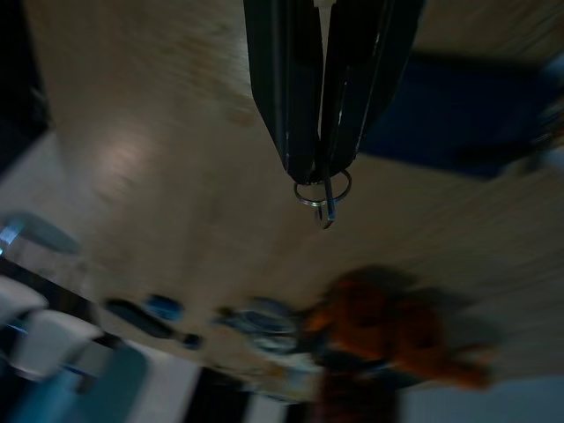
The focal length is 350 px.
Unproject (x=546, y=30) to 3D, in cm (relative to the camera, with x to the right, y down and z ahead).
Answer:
(13.2, -9.4, 17.3)

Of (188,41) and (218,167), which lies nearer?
(188,41)

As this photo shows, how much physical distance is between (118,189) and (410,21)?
1.306ft

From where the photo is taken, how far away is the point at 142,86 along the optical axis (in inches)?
10.42

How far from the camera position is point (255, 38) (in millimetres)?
65

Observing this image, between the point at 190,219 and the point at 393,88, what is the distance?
37.2cm

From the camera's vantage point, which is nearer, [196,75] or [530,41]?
[530,41]

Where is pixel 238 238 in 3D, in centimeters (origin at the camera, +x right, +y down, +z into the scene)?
(-5.3, 2.5, 42.5)

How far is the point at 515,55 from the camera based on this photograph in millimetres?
184

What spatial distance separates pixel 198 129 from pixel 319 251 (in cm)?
19.5

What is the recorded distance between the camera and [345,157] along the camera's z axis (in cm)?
8.8

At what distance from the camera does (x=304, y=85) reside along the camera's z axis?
0.069 m

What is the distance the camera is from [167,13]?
0.693 ft

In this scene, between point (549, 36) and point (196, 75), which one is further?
point (196, 75)

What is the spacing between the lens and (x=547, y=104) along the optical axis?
7.82 inches

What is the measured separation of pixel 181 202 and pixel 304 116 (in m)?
0.336

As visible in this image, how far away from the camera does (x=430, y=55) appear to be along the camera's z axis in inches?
7.62

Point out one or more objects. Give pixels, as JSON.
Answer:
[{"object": "small metal key ring", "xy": [323, 196]}]
